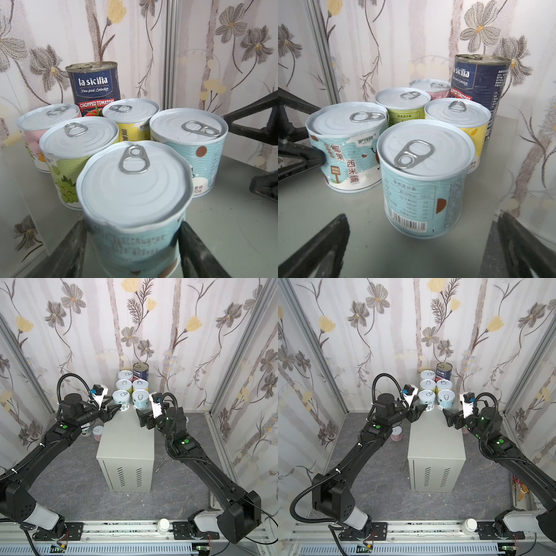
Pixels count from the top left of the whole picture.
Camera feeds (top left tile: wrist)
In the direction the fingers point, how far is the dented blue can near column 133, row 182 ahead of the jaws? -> 0.005 m or so.
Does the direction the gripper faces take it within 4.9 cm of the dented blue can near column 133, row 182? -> Yes.
